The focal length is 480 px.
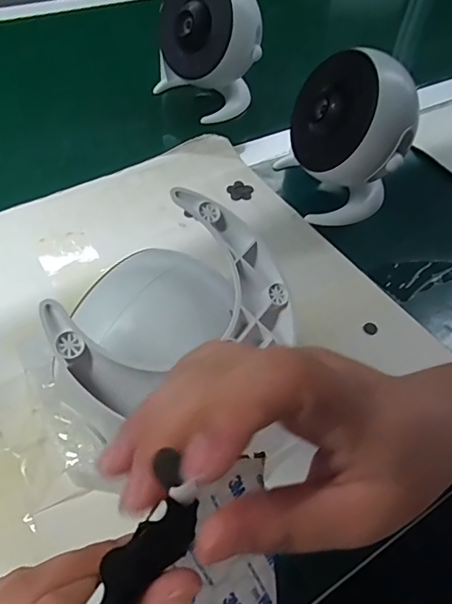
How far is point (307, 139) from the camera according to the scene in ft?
1.464

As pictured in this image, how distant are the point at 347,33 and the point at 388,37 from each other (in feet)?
0.653

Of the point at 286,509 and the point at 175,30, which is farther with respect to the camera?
the point at 175,30

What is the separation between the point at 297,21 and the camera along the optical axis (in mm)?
1613

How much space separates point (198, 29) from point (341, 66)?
19.5cm

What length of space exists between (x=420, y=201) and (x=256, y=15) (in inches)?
10.51

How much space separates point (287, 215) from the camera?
18.54 inches

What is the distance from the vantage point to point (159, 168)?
0.493m

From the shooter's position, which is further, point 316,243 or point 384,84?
point 316,243

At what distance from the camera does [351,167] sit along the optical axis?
42.9 cm

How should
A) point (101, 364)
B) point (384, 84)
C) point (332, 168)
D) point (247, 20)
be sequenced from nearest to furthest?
1. point (101, 364)
2. point (384, 84)
3. point (332, 168)
4. point (247, 20)

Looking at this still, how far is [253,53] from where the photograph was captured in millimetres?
533

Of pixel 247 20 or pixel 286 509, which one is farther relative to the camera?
pixel 247 20

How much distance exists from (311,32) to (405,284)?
145.1 cm

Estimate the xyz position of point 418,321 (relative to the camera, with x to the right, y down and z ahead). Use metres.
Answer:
(0.161, 0.016, 0.403)

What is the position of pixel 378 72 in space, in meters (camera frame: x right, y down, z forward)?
(0.125, -0.187, 0.394)

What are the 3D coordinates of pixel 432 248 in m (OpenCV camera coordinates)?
(0.201, -0.051, 0.468)

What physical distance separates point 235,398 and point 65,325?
11.1cm

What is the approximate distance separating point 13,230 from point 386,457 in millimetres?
390

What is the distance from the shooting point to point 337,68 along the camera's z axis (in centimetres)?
41.7

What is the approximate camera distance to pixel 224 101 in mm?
603

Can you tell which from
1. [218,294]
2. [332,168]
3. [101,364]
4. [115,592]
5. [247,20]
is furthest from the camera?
[247,20]

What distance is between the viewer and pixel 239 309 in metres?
0.236
